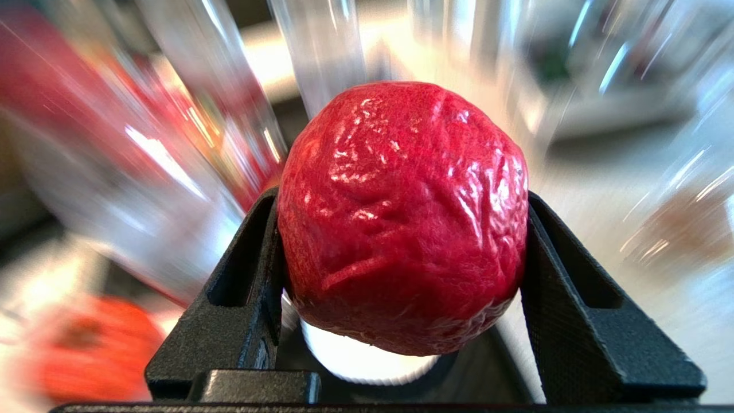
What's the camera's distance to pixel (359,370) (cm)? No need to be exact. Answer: Looks like 25 cm.
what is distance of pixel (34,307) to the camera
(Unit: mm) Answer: It's roughly 326 mm from the lens.
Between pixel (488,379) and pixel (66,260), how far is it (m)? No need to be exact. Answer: The distance is about 0.38 m.
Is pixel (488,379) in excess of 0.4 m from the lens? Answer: no
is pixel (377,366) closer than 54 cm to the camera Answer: yes
